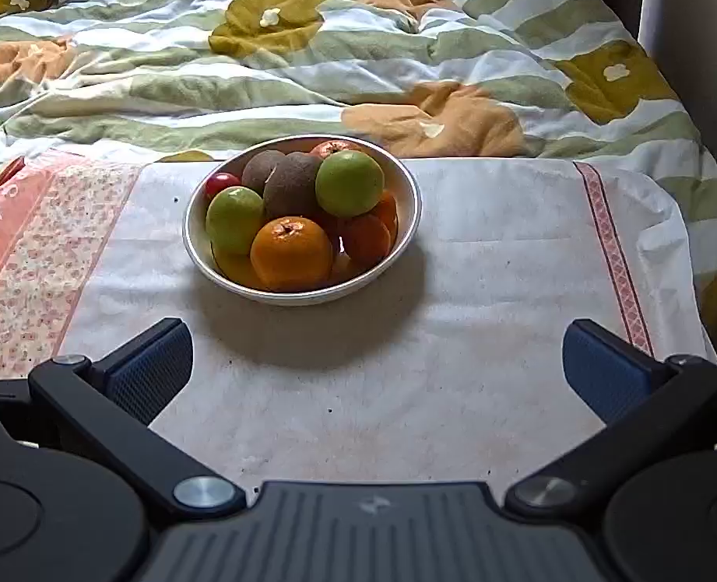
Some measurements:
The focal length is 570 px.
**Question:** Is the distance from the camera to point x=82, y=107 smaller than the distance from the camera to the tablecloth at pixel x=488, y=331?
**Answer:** no

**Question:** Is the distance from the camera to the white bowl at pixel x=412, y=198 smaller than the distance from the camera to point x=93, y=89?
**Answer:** yes

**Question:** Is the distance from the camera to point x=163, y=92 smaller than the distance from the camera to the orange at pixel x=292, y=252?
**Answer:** no

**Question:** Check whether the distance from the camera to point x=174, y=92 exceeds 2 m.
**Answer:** no

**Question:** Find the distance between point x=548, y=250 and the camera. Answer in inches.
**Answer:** 18.8 in

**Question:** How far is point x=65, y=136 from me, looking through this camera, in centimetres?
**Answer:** 97.4 cm

